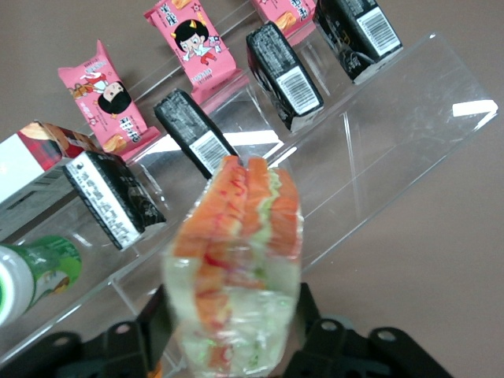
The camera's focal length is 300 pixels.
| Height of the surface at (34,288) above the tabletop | 0.153 metres. |
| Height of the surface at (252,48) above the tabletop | 0.143 metres. |
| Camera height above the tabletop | 0.358 metres. |
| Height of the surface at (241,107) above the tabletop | 0.018 metres. |
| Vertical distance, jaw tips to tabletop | 0.201 metres. |
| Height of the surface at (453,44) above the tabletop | 0.000 metres. |
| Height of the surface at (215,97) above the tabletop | 0.050 metres. |
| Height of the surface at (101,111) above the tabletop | 0.068 metres. |
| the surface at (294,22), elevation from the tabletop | 0.066 metres. |
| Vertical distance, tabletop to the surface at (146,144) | 0.057 metres. |
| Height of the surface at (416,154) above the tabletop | 0.000 metres. |
